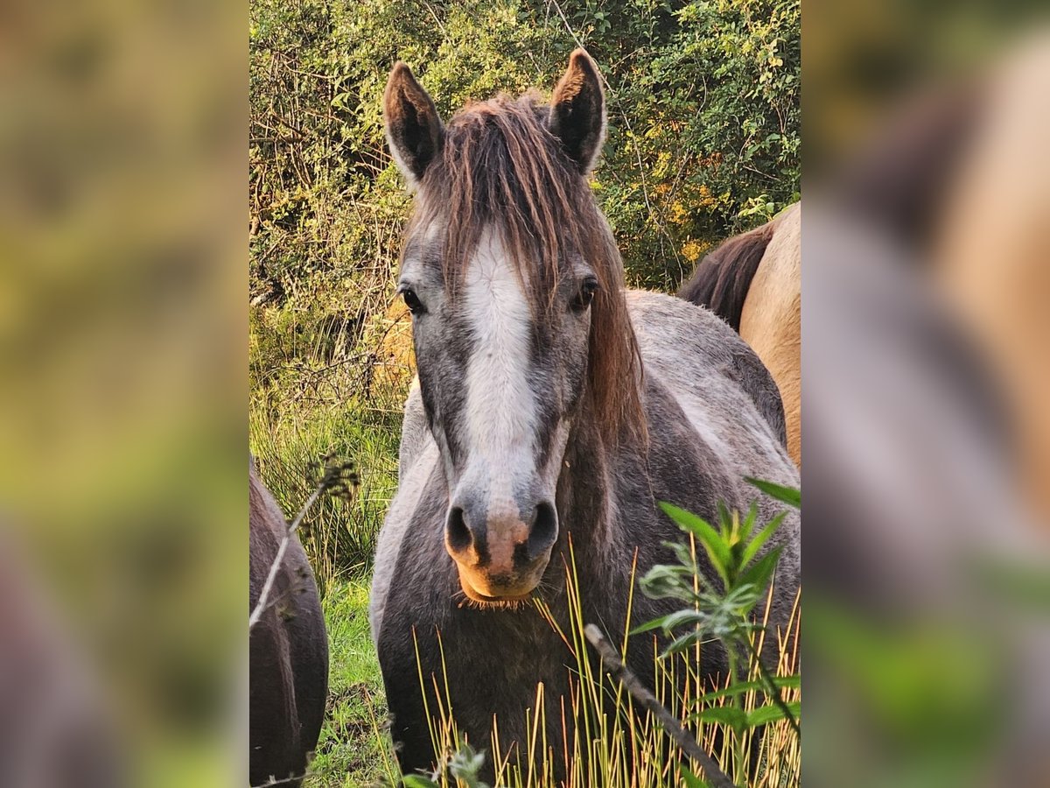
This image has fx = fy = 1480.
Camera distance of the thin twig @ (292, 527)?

1703 mm, roughly.

